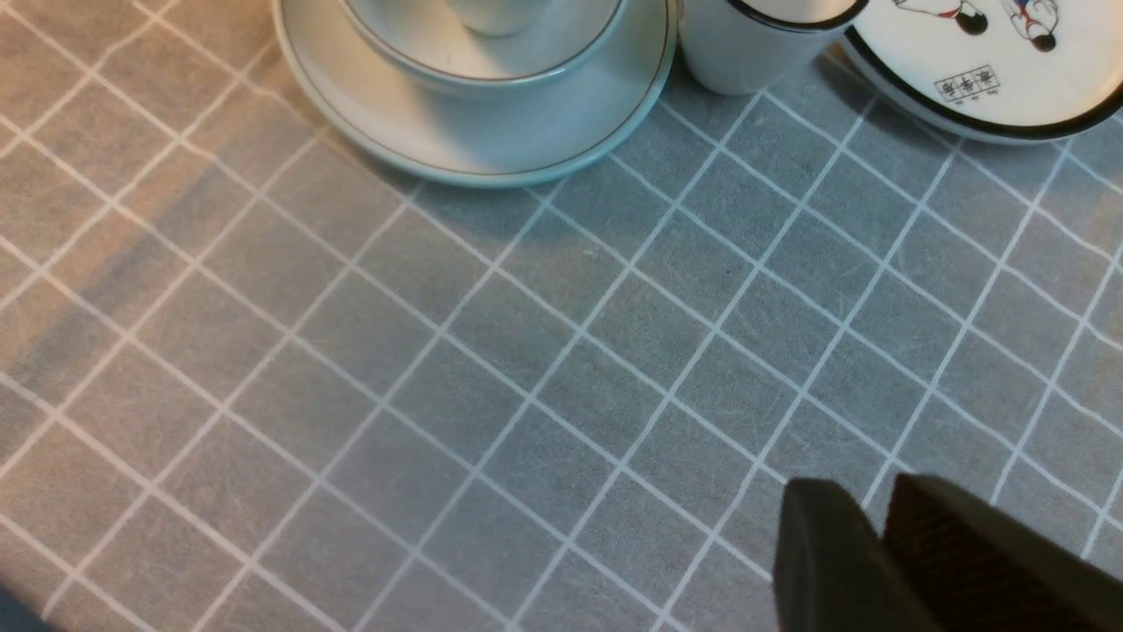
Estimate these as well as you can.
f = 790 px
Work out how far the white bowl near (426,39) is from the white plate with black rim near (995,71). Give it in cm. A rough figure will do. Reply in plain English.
That's roughly 29 cm.
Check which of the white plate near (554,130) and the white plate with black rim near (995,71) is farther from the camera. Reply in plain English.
The white plate with black rim is the more distant one.
